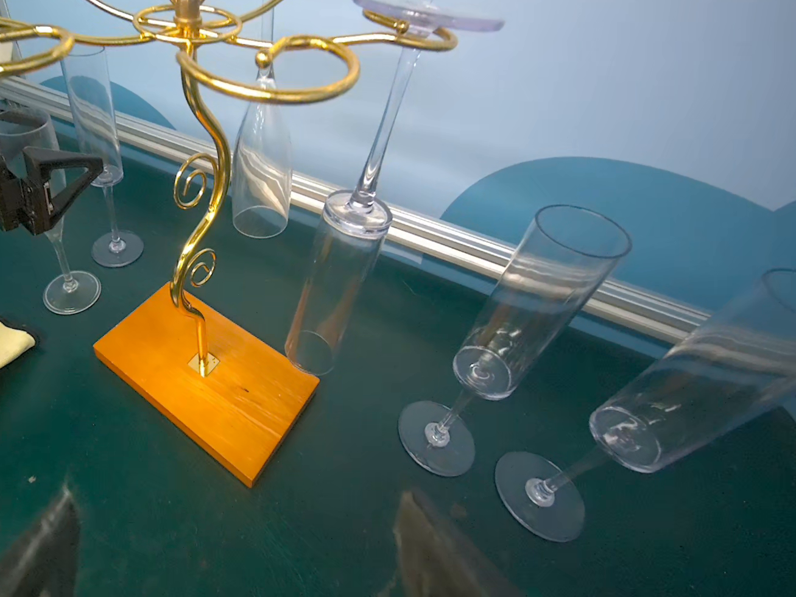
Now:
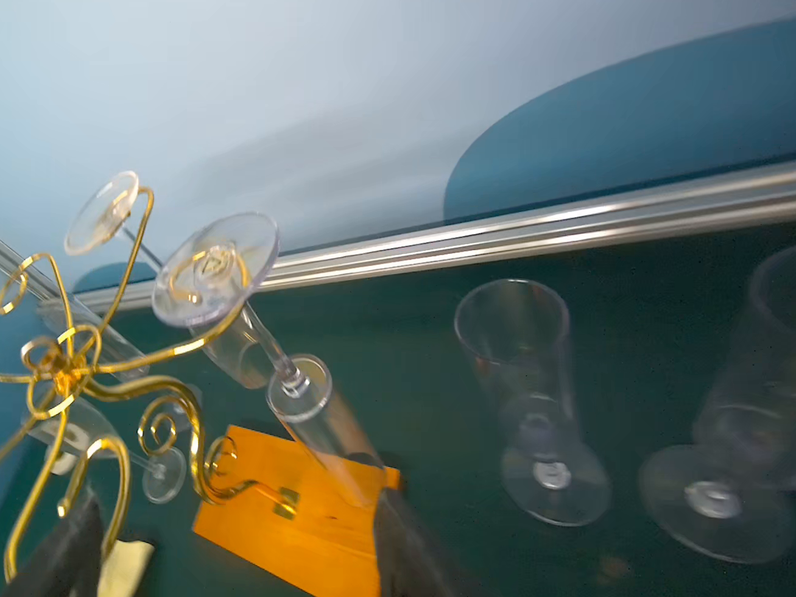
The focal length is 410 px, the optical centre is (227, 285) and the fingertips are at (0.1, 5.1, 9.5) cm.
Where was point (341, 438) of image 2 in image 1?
[339, 304]
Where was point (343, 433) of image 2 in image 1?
[342, 302]
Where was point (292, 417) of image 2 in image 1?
[347, 233]
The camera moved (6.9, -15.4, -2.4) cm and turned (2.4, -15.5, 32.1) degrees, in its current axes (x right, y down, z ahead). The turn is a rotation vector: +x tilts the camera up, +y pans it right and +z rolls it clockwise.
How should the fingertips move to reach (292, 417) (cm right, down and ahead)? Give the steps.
Same point in image 1: (347, 233)
Lens distortion: small
With the camera's turn undone = (347, 233) rotated by (-2.4, 15.5, -32.1) degrees = (424, 151)
Disparity in y = 151 − 417 = -266 px
Pixels from centre = 151 − 285 = -134 px
Depth = (focal length × move down − pixels from centre × move ahead) / disparity = (410 × (-15.4) − (-134) × (-2.4)) / (-266) = (-6314 − 321.6) / (-266) = -6635.6 / (-266) = 24.9 cm
Right of the camera ≈ 4.0 cm
Down from the camera ≈ 7.5 cm
From the fingertips = (right, down, depth) − fingertips = (4.0, 7.5, 24.9) − (0.1, 5.1, 9.5) = (3.9, 2.4, 15.4) cm
If I closed now, would that point be between the fingertips? no
